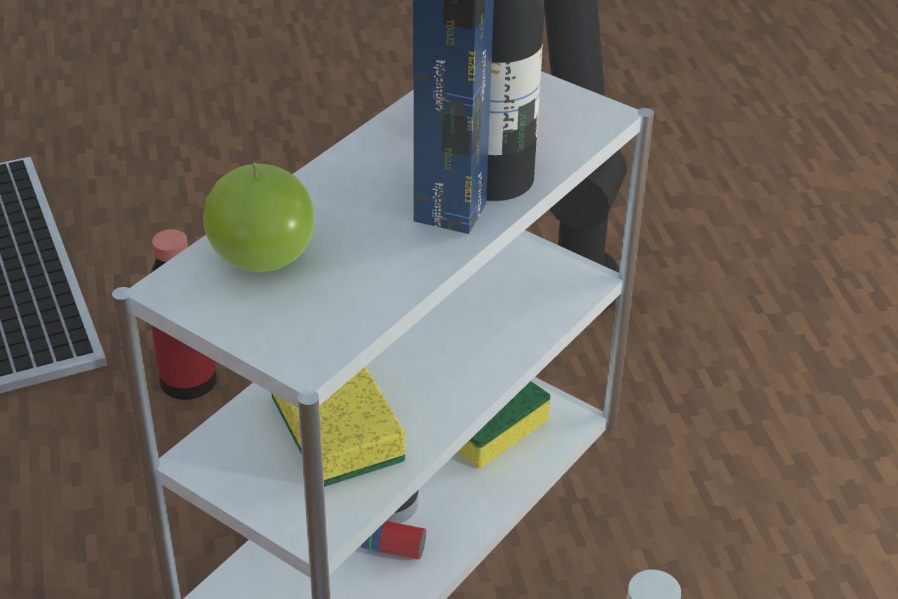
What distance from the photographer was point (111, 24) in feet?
6.366

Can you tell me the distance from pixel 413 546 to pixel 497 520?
8.7 centimetres

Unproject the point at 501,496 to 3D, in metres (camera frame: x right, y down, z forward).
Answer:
(0.046, 0.171, 1.313)

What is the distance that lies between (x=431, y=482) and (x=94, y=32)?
0.893 m

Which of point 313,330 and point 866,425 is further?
point 866,425

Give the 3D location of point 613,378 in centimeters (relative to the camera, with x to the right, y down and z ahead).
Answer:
(14.7, 7.0, 135.3)

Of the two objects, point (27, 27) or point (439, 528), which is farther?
point (27, 27)

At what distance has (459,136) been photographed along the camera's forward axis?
1007 mm

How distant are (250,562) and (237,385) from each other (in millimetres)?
230

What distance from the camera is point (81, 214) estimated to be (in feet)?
5.364

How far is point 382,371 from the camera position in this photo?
3.906 ft

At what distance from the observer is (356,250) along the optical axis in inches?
41.02

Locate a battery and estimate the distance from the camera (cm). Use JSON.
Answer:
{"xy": [397, 540], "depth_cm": 124.5}

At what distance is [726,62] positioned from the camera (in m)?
1.891

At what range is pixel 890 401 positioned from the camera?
1.431 m

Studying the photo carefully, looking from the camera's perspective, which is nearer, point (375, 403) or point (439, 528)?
point (375, 403)

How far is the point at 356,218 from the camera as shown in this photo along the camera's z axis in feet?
3.508

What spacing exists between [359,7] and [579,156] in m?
0.919
